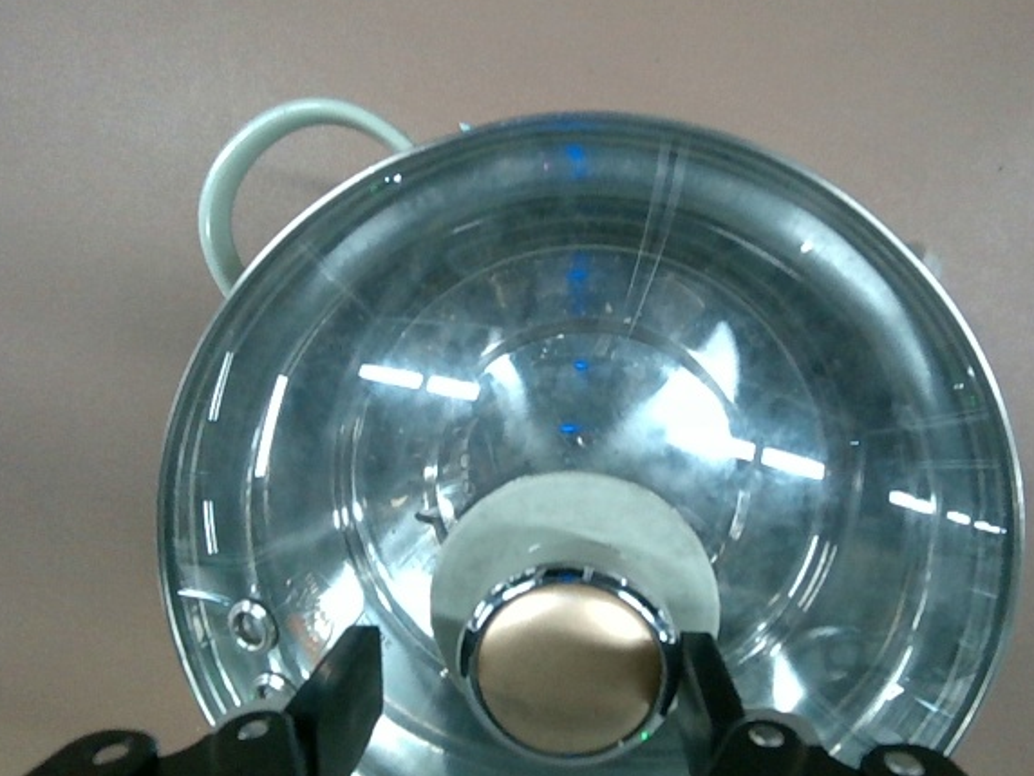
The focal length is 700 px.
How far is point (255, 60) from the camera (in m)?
0.31
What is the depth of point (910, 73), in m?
0.30
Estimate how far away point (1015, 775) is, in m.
0.34
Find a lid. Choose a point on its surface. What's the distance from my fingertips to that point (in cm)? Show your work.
Where the fingertips would meet: pixel (527, 683), depth ≈ 16.4 cm
Lid: pixel (588, 257), depth ≈ 21.8 cm
Ahead = object depth - fingertip depth = 21.8 - 16.4 = 5.4 cm
Right of the fingertips ≈ 1.6 cm
Down from the fingertips ≈ -11.2 cm
Total distance = √(ahead² + right² + down²) = √(5.4² + 1.6² + (-11.2)²) = 12.5 cm
